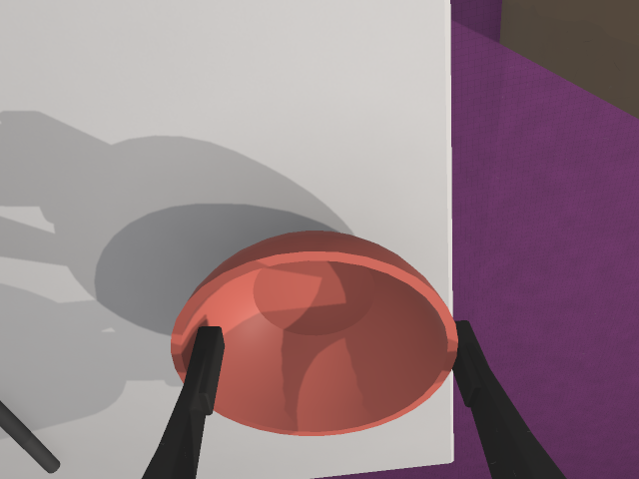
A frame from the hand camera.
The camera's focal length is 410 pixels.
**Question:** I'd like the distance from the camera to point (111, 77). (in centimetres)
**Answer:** ~10.9 cm.

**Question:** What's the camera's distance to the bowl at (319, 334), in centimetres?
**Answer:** ~16.4 cm.

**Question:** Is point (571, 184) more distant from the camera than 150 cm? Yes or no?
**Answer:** No.

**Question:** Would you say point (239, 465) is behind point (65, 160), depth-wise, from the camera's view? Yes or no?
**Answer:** Yes.

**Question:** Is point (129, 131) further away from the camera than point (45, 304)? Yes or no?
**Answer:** No.

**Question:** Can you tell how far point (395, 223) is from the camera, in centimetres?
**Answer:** ~13.8 cm.

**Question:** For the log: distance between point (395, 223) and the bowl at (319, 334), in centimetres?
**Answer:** ~5.7 cm.

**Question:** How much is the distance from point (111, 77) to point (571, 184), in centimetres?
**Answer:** ~129.3 cm.

